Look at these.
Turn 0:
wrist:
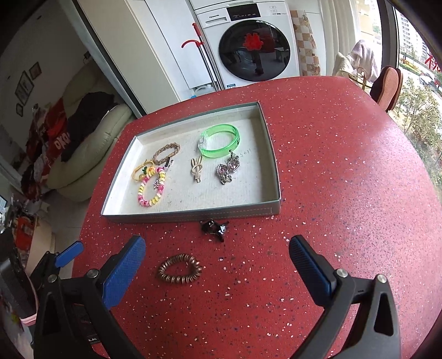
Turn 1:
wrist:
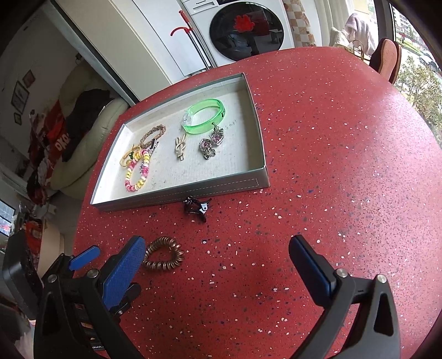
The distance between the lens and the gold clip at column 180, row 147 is 245 millimetres.
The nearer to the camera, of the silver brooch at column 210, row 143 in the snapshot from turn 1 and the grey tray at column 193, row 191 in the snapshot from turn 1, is the grey tray.
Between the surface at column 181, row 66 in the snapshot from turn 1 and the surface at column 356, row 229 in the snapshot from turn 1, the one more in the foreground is the surface at column 356, row 229 in the snapshot from turn 1.
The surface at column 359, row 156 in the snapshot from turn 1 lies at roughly 142 millimetres from the camera.
